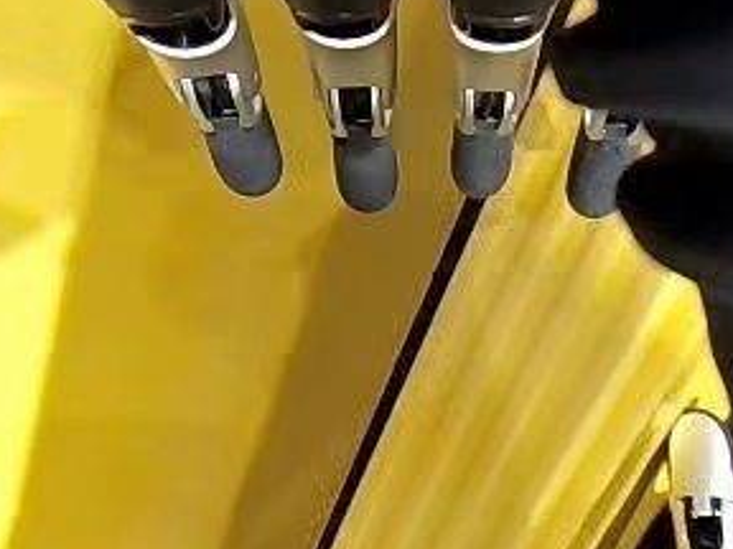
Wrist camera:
Please report the distance between the lens and the surface at (67,113). I need it in mm. Just the number. 455
For the surface at (421,407) and the surface at (729,301), whose distance to the camera is larger? surface at (421,407)
Given 290 mm, is the surface at (192,95) nearer the camera than that? Write 1 for yes and 0 for no. 1
Give the depth of the surface at (143,161) relative to the camera. I need it in mm. Just the number. 499
How far away does the surface at (711,385) sit from the point where this was shot, in mm? Just the number. 161
Guess how far the surface at (477,318) is from the lens. I need it in mm. Just the number. 167
